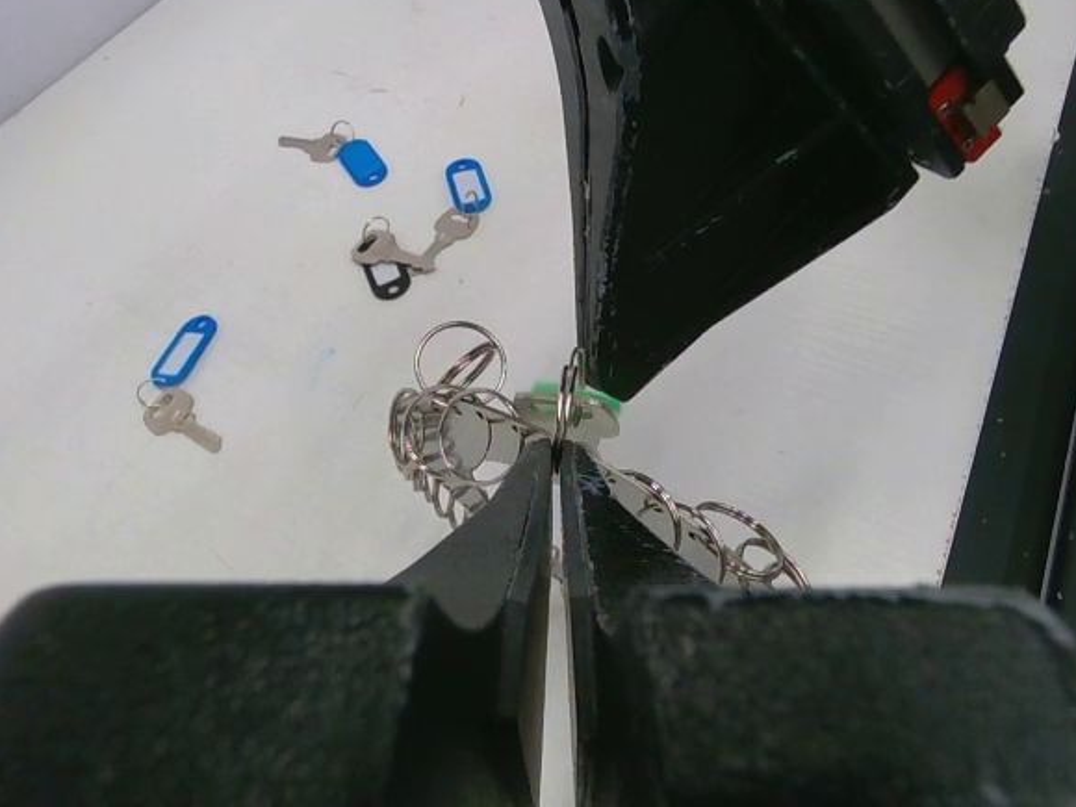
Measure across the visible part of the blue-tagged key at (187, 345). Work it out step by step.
Real span ≈ 4.7 cm
Opposite edges: (161, 386), (208, 315)
Span in the image = √((208 - 161)² + (386 - 315)²) = 85 px
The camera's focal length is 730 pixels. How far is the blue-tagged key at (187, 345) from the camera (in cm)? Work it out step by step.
Distance = focal length × real span / span in the image = 730 × 4.7 / 85 = 40.4 cm
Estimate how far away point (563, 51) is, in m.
0.14
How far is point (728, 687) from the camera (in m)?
0.03
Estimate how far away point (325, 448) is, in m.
0.35
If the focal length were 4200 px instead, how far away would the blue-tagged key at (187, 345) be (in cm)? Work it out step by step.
Distance = focal length × real span / span in the image = 4200 × 4.7 / 85 = 232.2 cm
